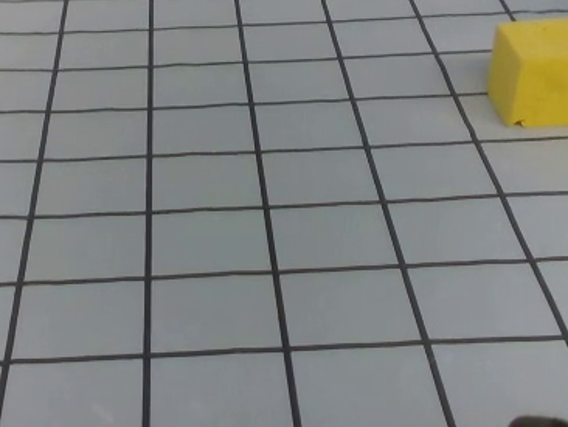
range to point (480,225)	40.7 cm.
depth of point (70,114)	47.3 cm.
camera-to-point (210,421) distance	31.6 cm.
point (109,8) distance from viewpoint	56.8 cm.
